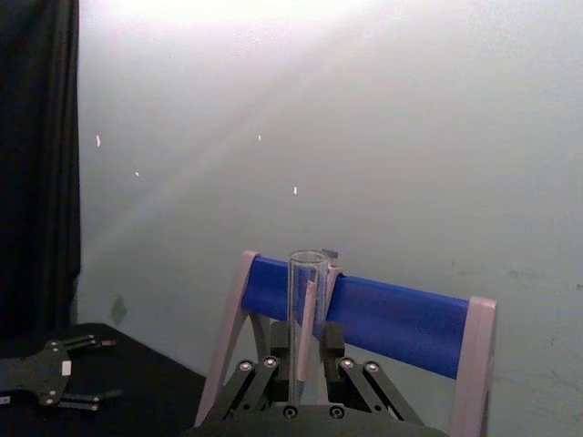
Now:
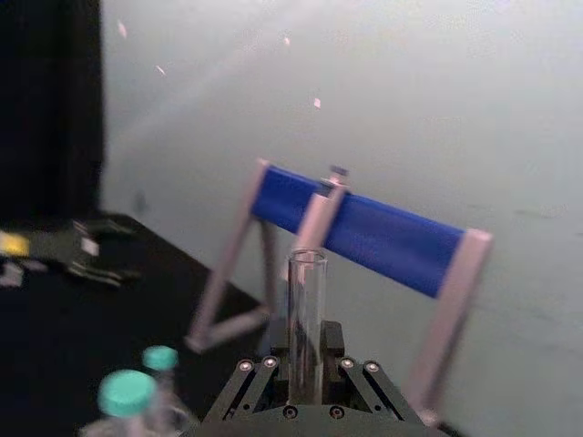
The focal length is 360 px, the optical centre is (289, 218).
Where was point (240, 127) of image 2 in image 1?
[220, 220]
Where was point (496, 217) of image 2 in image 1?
[490, 280]
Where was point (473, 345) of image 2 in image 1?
[501, 425]
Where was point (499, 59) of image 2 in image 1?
[459, 134]
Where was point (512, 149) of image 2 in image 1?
[490, 213]
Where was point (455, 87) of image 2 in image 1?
[424, 162]
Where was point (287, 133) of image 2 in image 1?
[268, 221]
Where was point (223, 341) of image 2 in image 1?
out of view
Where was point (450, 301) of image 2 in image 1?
[470, 379]
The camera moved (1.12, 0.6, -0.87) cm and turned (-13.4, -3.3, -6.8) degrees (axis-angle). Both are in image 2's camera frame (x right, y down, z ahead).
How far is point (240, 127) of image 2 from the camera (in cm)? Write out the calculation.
Match in image 1: (220, 220)
Lens distortion: small
Without the rotation = (220, 220) rotated by (13.4, 3.3, 6.8) degrees = (245, 128)
Shift in x = 245 - 240 = 5 px, too small to triangulate
Estimated depth: about 64.4 cm
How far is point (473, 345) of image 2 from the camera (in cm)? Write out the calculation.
Match in image 1: (501, 425)
Lens distortion: small
Without the rotation = (501, 425) rotated by (13.4, 3.3, 6.8) degrees = (486, 351)
Shift in x = 486 - 473 = 13 px
Pixels from centre = 486 - 289 = 197 px
Depth = (focal length * move right - pixels from centre * move ahead) / shift = (360 * 1.12 - 197 * (-0.87)) / 13 = (403.2 - (-171.39)) / 13 = 574.59 / 13 = 44.2 cm
